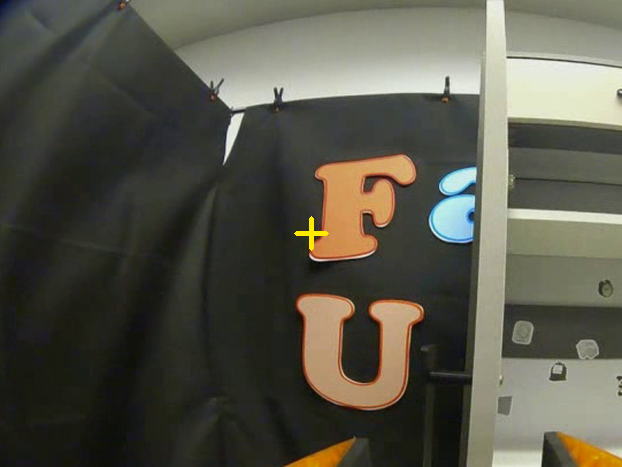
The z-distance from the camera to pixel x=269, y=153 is 1150 mm.
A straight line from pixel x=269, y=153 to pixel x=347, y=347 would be 697 mm long.
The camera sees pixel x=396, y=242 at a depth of 901 mm.
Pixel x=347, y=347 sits 882 mm from the camera.
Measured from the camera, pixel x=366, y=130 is 1054 mm away.
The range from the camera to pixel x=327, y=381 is 883 mm.
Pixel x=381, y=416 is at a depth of 812 mm.
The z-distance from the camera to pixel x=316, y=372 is 898 mm.
